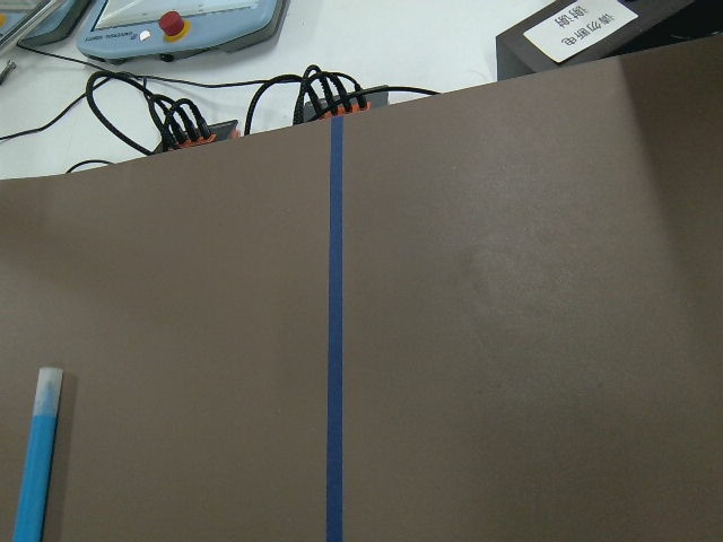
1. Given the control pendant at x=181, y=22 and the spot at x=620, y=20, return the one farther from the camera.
The control pendant at x=181, y=22 is the more distant one.
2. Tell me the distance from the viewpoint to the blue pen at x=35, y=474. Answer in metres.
0.351 metres.
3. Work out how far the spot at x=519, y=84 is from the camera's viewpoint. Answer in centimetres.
It's about 39.6 centimetres away.
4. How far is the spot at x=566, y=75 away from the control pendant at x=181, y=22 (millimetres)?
473 millimetres
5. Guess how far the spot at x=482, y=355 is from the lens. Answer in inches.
Close to 12.5 inches.
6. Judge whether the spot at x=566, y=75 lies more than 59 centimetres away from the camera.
No.
